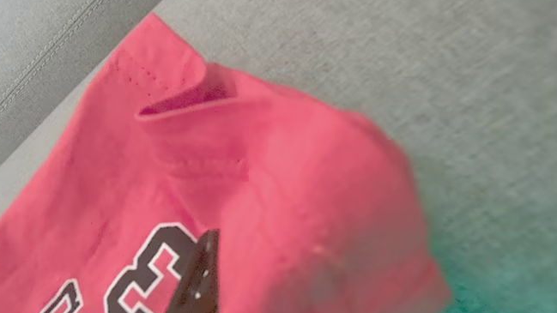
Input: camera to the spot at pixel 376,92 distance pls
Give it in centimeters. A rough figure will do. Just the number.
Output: 11
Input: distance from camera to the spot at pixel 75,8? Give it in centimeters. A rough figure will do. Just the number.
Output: 37
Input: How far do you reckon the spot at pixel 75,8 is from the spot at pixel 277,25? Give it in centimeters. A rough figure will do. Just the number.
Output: 30
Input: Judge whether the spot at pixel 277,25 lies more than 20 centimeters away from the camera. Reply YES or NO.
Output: NO.
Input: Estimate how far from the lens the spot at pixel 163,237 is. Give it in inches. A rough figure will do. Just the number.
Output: 4
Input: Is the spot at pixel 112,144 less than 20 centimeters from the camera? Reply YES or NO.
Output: YES.
